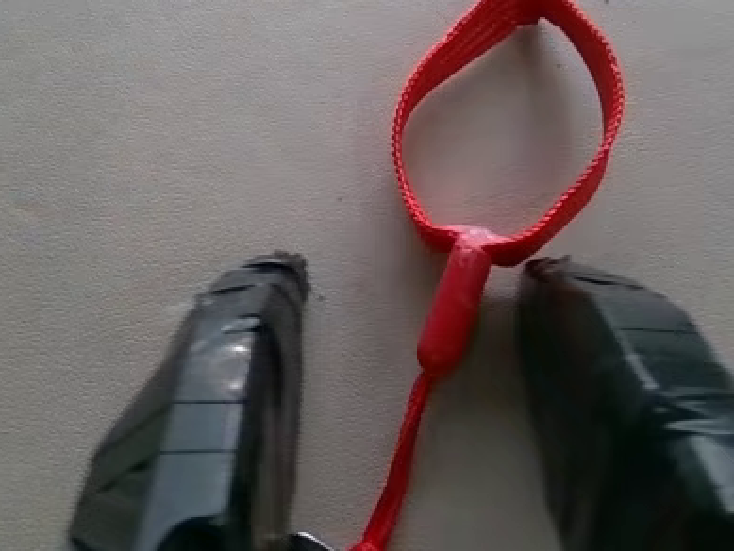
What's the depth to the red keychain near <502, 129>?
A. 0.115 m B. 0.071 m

A

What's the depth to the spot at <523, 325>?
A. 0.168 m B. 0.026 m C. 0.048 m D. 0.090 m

D

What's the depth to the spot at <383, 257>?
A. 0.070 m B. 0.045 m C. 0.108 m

C

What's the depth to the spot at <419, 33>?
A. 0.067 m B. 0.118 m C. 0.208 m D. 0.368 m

B

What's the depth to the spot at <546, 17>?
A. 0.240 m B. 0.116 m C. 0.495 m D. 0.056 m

B

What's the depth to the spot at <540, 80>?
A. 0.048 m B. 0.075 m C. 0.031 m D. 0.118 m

D

